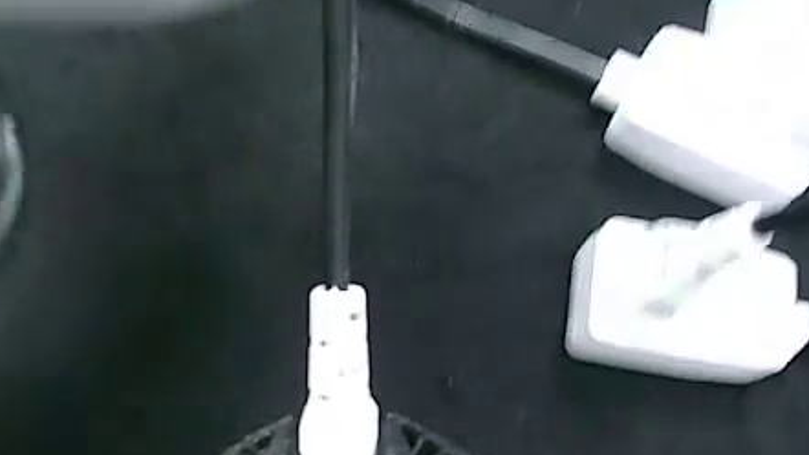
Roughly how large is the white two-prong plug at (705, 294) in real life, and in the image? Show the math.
Actual size ≈ 5.2 cm
Edge pixels: (571, 294), (797, 294)
Size in pixels = 797 − 571 = 226 px
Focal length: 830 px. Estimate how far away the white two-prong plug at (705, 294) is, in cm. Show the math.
Distance from the camera = focal length × actual size ÷ size in pixels = 830 × 5.2 ÷ 226 = 19.1 cm
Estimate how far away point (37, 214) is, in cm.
19.5
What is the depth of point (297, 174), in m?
0.20
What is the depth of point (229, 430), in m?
0.19
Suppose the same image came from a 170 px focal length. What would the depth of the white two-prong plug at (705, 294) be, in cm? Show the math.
Distance from the camera = focal length × actual size ÷ size in pixels = 170 × 5.2 ÷ 226 = 3.9 cm
